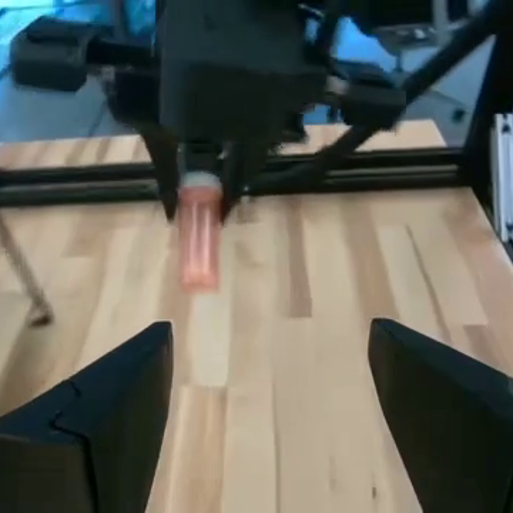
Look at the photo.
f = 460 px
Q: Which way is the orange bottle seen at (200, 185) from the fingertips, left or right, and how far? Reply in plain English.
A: From here, 2.7 centimeters to the left.
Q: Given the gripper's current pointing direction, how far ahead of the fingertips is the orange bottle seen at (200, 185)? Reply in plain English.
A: Around 16.5 centimeters forward.
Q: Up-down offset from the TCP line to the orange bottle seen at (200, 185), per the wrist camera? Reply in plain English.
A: Looks like 0.6 centimeters up.
